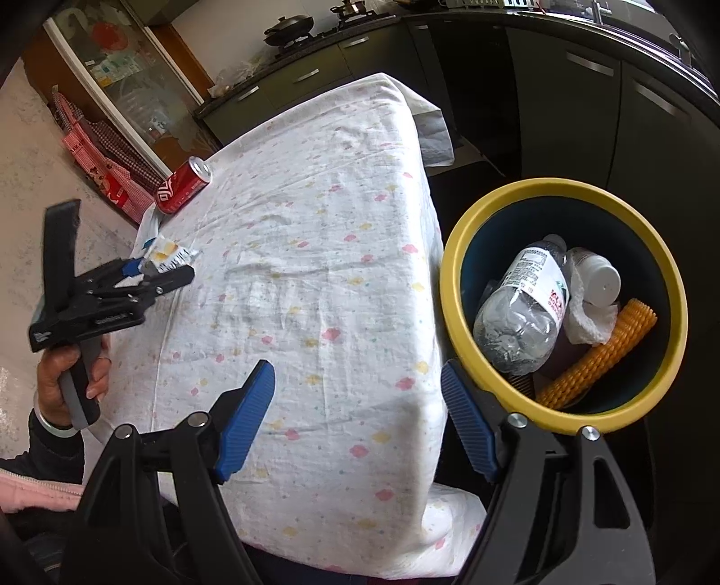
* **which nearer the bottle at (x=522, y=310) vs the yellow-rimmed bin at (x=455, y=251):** the bottle
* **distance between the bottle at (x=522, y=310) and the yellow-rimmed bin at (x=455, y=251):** 2.9 in
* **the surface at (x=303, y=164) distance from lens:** 11.8 in
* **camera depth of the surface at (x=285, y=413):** 5.9 in
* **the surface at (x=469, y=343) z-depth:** 6.7 in
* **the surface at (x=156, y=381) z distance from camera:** 8.4 in
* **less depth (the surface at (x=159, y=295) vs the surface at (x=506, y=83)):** the surface at (x=159, y=295)
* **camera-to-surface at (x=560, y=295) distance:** 6.7 in
